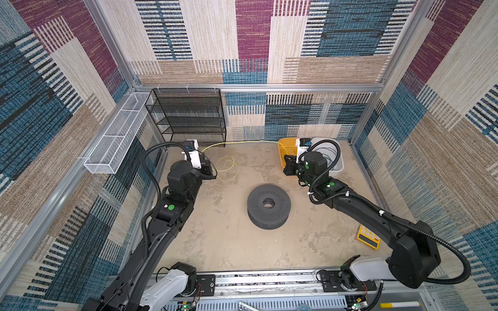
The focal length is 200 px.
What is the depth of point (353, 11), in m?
0.756
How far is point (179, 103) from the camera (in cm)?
105.2
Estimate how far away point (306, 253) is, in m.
0.820
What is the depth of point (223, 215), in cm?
92.7
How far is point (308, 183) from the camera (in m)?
0.657
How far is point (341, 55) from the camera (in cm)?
88.6
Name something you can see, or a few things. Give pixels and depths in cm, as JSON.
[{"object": "dark grey cable spool", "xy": [262, 217], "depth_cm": 85.1}, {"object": "white wire mesh tray", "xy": [107, 156], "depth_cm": 71.6}, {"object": "black mesh shelf rack", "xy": [184, 117], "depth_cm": 112.3}]
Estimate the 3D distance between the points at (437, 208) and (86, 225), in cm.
123.6
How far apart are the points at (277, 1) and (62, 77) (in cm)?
75.5
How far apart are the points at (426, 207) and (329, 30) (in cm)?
79.7
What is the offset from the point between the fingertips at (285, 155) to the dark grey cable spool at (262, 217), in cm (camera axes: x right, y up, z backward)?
-9.4, -26.8, -3.2
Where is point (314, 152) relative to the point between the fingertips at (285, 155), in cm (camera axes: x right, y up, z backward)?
6.3, 0.6, 18.3
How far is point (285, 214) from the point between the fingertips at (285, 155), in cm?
26.8
